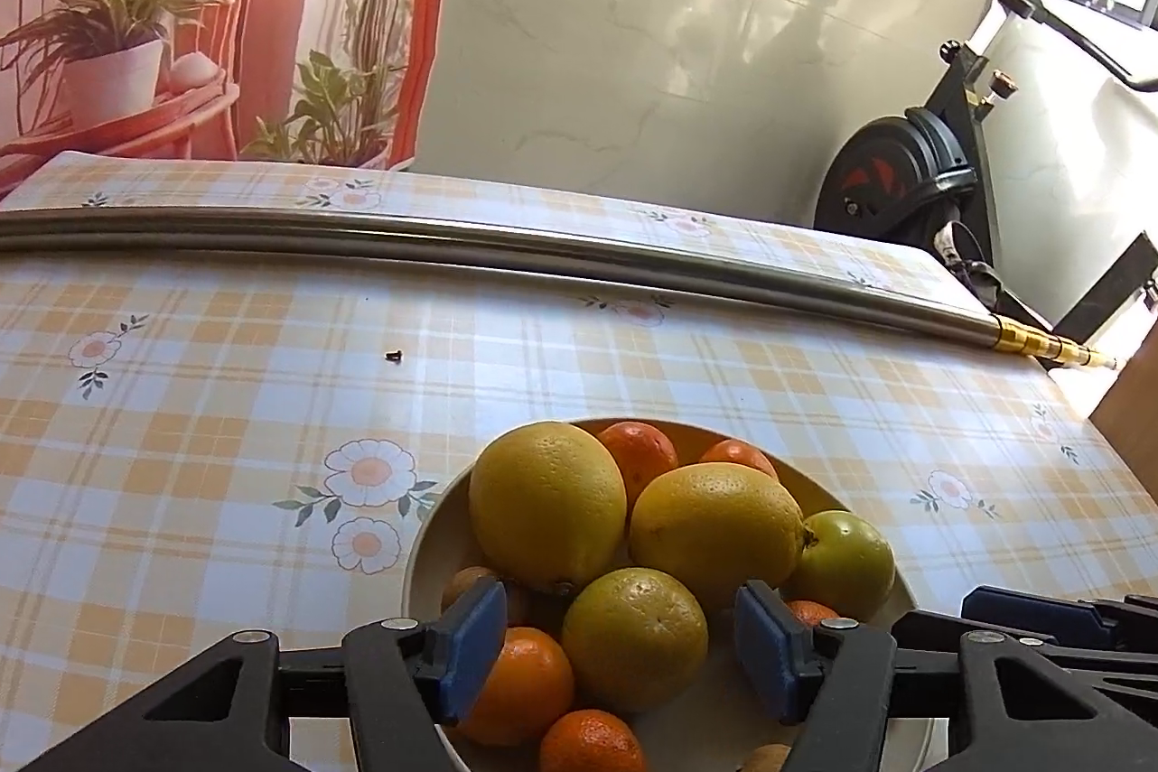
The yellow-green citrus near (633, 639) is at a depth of 190 millimetres.
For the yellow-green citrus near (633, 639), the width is 43 millimetres.
